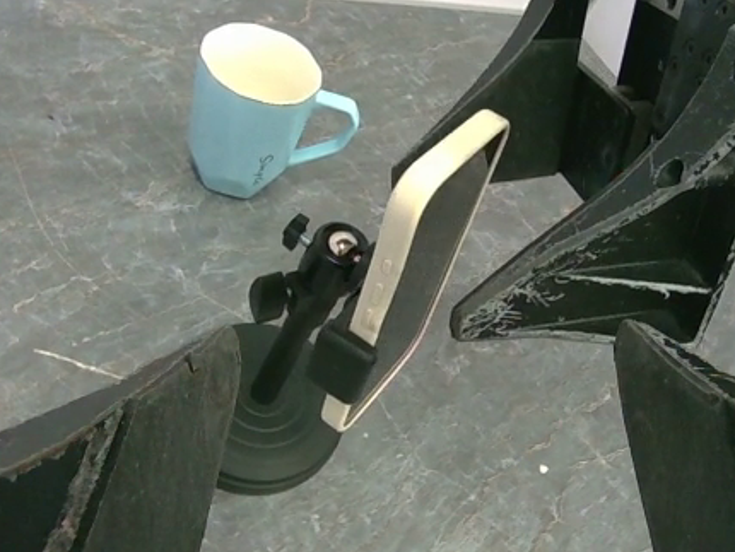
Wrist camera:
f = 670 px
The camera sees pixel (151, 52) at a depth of 60 cm.
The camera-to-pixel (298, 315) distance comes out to 33 cm.
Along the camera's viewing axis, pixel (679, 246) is 20 cm out.
